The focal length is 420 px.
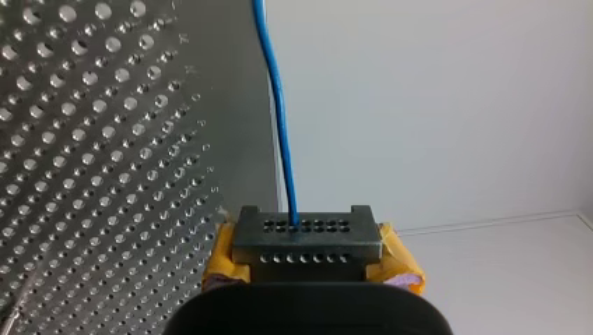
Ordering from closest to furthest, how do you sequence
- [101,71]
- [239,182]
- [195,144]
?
1. [101,71]
2. [195,144]
3. [239,182]

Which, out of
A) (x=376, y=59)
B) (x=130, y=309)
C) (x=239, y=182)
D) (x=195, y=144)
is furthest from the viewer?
(x=376, y=59)

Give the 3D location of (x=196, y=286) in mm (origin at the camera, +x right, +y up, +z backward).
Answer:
(-96, -102, -398)

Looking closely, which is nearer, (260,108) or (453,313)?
(260,108)

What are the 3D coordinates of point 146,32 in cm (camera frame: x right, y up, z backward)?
(-9.2, 8.9, -25.7)

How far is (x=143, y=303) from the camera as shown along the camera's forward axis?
0.40 metres

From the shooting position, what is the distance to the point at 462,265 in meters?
1.22

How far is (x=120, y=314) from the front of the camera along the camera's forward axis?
1.334ft

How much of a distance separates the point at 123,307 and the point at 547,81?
3.675ft

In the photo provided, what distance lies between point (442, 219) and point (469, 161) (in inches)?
8.89

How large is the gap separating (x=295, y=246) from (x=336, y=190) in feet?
3.65

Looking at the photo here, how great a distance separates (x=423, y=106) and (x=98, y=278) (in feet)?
2.97

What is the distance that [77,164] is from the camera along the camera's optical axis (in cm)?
30.4

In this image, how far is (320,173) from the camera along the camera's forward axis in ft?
3.86

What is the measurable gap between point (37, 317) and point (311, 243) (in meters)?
0.39

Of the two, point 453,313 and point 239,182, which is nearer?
point 239,182

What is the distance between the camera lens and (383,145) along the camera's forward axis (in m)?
1.14

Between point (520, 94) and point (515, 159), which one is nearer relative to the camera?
point (520, 94)

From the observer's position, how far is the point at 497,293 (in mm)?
1134

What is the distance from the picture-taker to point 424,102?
107.2cm

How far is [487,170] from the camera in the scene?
124.3 centimetres

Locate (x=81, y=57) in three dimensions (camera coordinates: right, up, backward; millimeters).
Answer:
(-133, 75, -260)

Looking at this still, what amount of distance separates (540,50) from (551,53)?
3.4 cm
